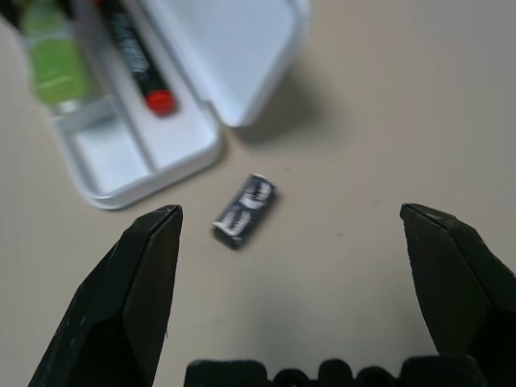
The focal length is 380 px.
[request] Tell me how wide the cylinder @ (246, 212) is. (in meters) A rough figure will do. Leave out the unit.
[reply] 0.02
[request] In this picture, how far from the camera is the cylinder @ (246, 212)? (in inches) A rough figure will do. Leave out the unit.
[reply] 8
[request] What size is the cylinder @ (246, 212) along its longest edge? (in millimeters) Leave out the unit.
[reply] 43
